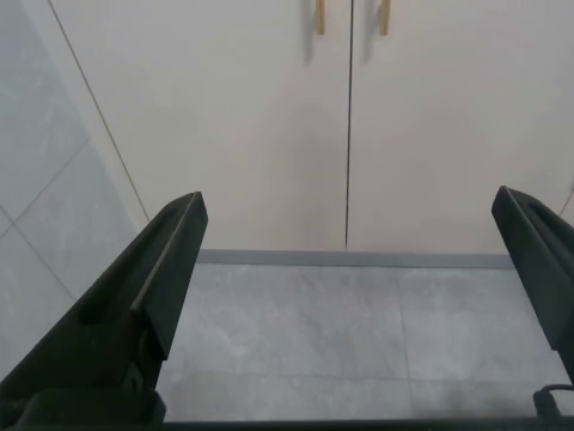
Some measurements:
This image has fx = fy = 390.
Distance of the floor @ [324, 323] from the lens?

About 84.3 centimetres.

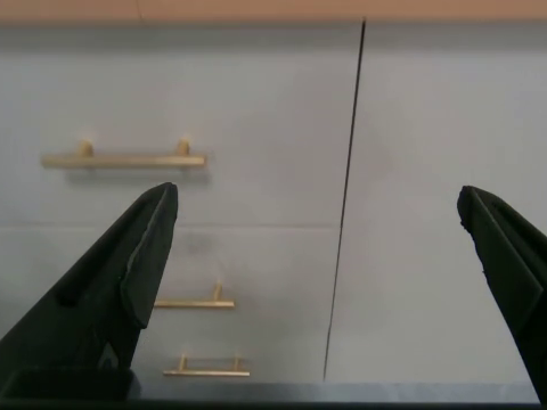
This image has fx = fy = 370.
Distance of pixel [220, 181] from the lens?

About 37.3 centimetres.

